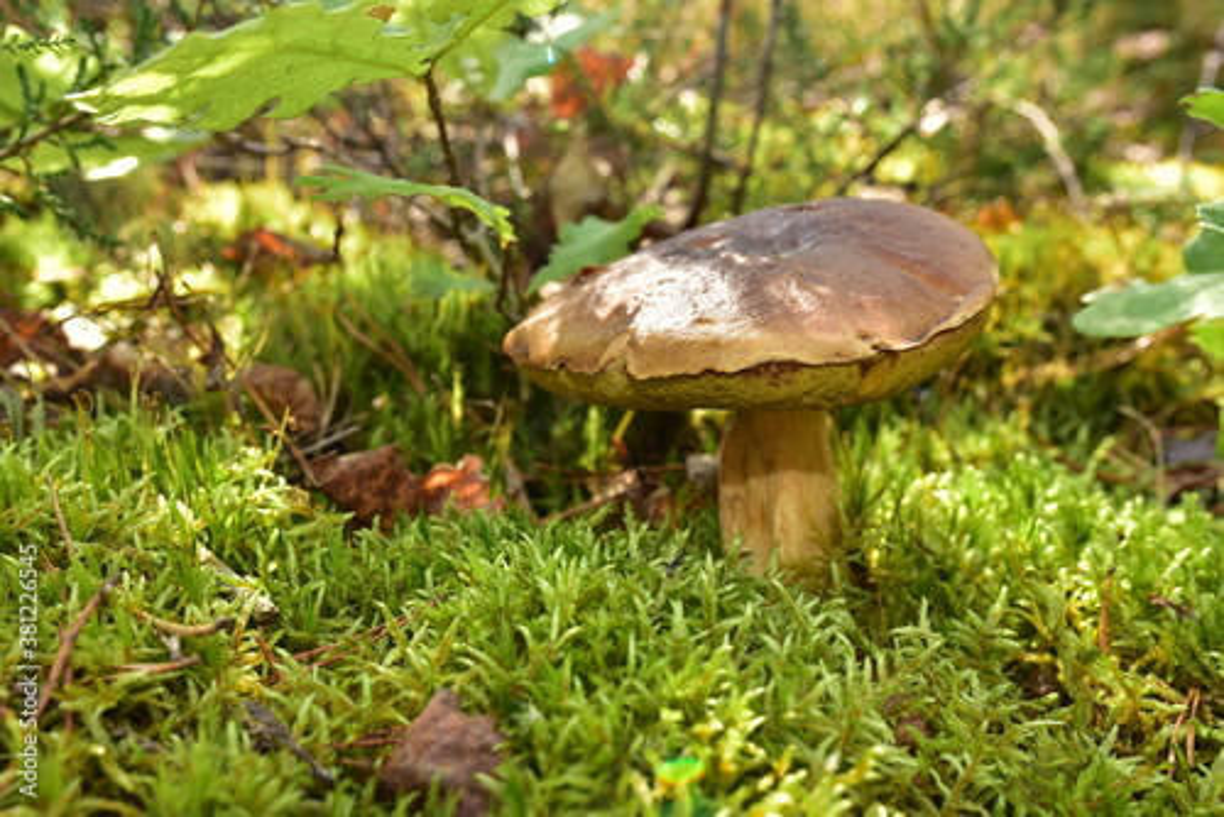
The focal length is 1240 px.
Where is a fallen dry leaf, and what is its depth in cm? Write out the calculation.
Pixel: (275, 253)
Opposite edges: (221, 250), (336, 258)
Size in pixels = sqrt((336 - 221)^2 + (258 - 250)^2) = 115 px
Physical size ≈ 4.5 cm
Distance from the camera = focal length * physical size / size in pixels = 1240 * 4.5 / 115 = 48.5 cm
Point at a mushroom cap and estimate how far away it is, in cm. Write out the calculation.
Pixel: (765, 311)
Opposite edges: (510, 351), (995, 277)
Size in pixels = sqrt((995 - 510)^2 + (351 - 277)^2) = 491 px
Physical size ≈ 11.6 cm
Distance from the camera = focal length * physical size / size in pixels = 1240 * 11.6 / 491 = 29.3 cm
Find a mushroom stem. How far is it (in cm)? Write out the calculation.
Pixel: (779, 487)
Opposite edges: (772, 412), (791, 568)
Size in pixels = sqrt((791 - 772)^2 + (568 - 412)^2) = 157 px
Physical size ≈ 4.4 cm
Distance from the camera = focal length * physical size / size in pixels = 1240 * 4.4 / 157 = 34.8 cm
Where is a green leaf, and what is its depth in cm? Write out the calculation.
Pixel: (402, 187)
Opposite edges: (297, 179), (507, 216)
Size in pixels = sqrt((507 - 297)^2 + (216 - 179)^2) = 213 px
Physical size ≈ 5.1 cm
Distance from the camera = focal length * physical size / size in pixels = 1240 * 5.1 / 213 = 29.7 cm
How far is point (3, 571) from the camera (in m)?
0.27
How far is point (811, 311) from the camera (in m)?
0.28
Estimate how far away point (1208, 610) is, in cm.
31.3
